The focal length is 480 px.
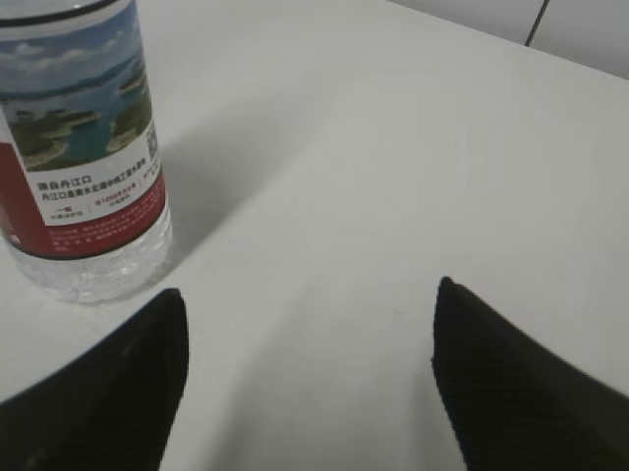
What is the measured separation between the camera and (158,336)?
0.321 ft

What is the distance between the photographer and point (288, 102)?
13.33 inches

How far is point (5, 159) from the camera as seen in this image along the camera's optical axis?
14.8 cm

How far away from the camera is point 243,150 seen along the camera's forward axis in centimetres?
29.5

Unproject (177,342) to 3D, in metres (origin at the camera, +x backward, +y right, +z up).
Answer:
(-0.110, -0.032, -0.028)

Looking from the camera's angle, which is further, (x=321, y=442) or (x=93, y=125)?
(x=321, y=442)

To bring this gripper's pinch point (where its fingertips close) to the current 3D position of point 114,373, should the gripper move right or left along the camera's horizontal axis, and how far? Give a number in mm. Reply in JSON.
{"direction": "left", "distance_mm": 32}

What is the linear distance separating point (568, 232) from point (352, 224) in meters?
0.123

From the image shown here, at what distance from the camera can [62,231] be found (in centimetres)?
17.1

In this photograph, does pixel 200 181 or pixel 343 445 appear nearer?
pixel 343 445

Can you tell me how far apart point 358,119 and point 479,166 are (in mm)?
86

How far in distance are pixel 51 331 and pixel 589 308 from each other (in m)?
0.242

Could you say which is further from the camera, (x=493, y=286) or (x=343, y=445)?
(x=493, y=286)

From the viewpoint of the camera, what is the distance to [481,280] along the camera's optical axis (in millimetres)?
240

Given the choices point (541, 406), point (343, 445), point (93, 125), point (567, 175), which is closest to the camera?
point (541, 406)

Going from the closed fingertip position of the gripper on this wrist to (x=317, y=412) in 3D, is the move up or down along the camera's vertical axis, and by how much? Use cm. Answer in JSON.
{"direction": "down", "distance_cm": 4.9}

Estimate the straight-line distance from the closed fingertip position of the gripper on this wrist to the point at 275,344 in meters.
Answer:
0.088

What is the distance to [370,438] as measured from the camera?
0.588 ft

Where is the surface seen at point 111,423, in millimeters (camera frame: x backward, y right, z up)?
(-77, -33, -33)

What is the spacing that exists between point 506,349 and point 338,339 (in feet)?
0.413

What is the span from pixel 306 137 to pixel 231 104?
60 mm

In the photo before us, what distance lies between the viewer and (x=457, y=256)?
250mm

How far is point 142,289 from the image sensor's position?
0.704ft

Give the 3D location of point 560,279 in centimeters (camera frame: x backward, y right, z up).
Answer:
(-24.7, 12.4, -3.1)

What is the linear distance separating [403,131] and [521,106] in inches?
4.19

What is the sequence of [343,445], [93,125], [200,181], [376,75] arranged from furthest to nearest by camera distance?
[376,75], [200,181], [343,445], [93,125]

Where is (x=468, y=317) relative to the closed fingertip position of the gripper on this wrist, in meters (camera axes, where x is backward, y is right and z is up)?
(0.021, 0.033, 0.005)
